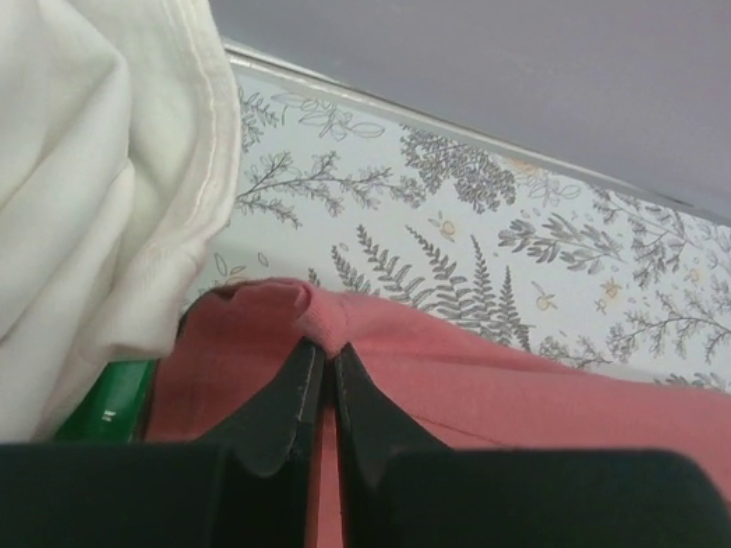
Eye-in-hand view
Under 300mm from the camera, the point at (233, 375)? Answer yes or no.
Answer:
Yes.
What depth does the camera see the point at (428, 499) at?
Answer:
Around 32mm.
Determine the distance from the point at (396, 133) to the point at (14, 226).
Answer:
Around 232mm.
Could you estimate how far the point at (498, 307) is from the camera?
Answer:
Around 305mm.
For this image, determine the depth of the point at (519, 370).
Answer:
Around 246mm.
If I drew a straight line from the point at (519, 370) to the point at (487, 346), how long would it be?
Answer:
Around 19mm.
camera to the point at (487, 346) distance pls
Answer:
Around 242mm.
